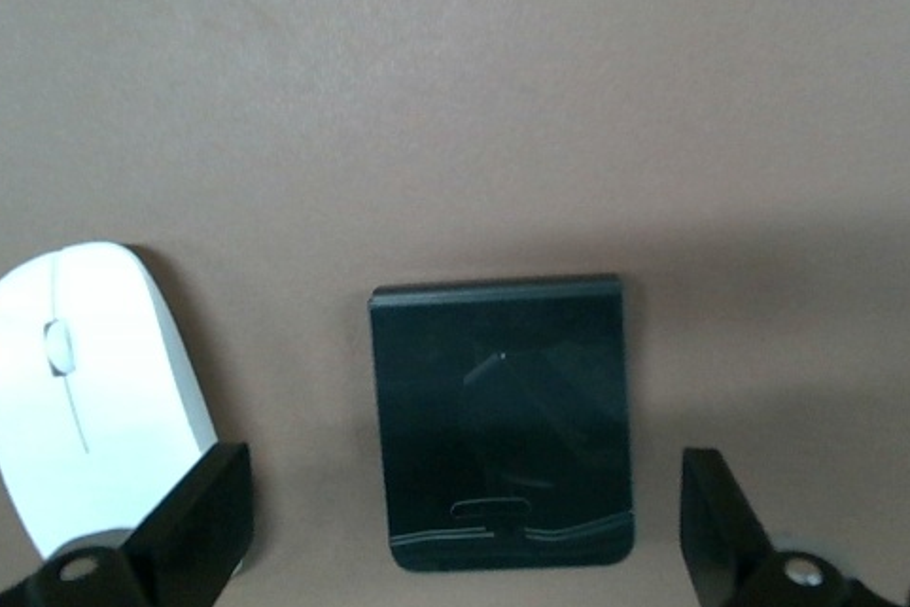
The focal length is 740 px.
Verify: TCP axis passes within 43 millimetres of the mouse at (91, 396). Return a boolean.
false
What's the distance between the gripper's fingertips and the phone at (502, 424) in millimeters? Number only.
45
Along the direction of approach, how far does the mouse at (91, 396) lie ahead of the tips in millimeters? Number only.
38
